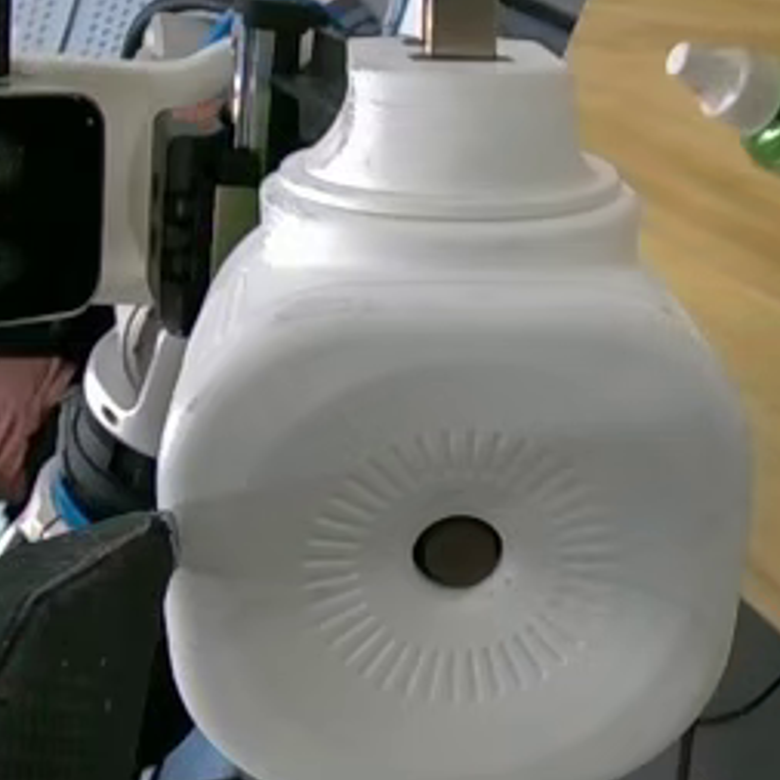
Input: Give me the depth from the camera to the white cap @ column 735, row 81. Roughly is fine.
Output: About 0.43 meters.
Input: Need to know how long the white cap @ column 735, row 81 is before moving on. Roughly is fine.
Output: About 0.04 meters.
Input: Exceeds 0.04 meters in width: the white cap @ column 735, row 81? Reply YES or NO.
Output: NO.
